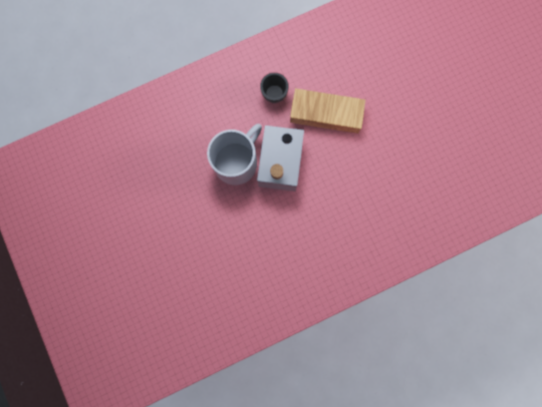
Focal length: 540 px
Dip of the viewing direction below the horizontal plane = 83 degrees
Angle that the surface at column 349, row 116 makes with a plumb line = 90 degrees
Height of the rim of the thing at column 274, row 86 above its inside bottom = 3.9 centimetres
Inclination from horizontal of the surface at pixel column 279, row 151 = 0 degrees
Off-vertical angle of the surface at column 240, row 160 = 90 degrees
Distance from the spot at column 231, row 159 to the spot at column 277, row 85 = 16.5 centimetres
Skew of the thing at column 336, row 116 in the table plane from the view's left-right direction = 10 degrees
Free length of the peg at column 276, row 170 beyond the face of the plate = 2.5 centimetres
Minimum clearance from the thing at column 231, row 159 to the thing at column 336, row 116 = 5.6 centimetres
